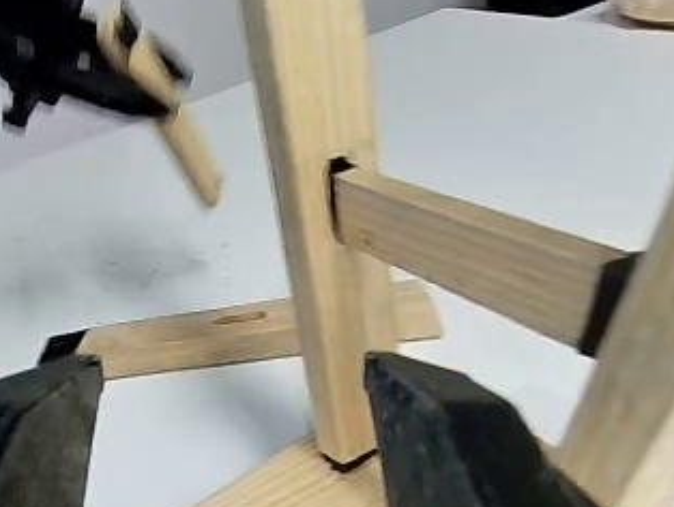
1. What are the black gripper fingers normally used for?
Grasping and holding objects
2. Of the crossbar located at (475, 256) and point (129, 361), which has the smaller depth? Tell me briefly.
The nearer one is the crossbar located at (475, 256).
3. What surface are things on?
A smooth white tabletop
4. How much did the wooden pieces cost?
I can't tell the price of the wooden pieces from a photo.
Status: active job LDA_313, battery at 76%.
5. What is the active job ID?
The active job ID is LDA_313.
